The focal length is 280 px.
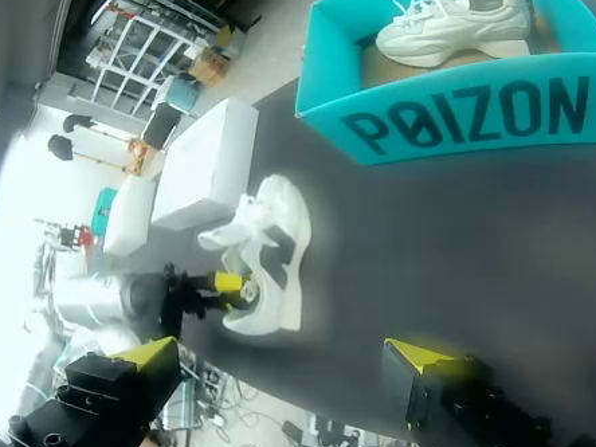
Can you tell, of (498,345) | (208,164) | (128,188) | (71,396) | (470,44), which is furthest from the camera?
(128,188)

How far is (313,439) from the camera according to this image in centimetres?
99.8

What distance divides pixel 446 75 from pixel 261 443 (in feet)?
6.136

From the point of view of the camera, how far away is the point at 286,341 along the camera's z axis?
466mm

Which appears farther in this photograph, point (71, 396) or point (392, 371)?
point (392, 371)

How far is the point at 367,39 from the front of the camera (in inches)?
18.96

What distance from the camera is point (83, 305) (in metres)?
0.380

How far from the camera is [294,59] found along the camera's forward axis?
2.064m

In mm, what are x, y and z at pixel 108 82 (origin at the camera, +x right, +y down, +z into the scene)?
(-3105, -2415, 3513)

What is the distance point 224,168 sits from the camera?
61.6 centimetres

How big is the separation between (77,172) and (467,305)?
15.841ft

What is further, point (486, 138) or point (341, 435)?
point (341, 435)

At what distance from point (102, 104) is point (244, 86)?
10.150 feet

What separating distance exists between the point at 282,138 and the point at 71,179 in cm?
437.0

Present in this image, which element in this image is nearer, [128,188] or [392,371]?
[392,371]

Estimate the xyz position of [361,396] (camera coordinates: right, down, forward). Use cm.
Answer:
(9.5, 24.6, 34.5)

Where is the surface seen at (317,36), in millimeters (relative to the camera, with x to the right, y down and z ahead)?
(37, -319, 409)

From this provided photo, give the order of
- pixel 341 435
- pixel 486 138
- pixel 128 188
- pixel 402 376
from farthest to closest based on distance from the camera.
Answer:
1. pixel 128 188
2. pixel 341 435
3. pixel 486 138
4. pixel 402 376

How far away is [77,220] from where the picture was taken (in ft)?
10.851

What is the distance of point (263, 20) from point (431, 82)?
350.1 cm

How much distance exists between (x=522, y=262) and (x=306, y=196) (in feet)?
1.242

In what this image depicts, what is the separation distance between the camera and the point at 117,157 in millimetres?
3906

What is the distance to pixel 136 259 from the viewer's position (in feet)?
3.893
